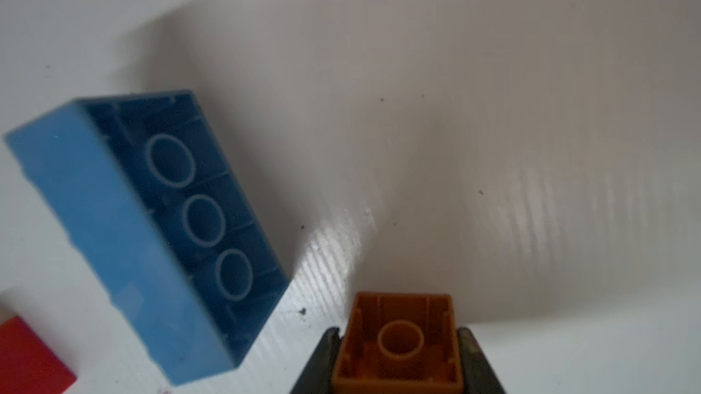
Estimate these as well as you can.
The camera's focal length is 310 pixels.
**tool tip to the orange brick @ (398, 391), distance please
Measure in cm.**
2

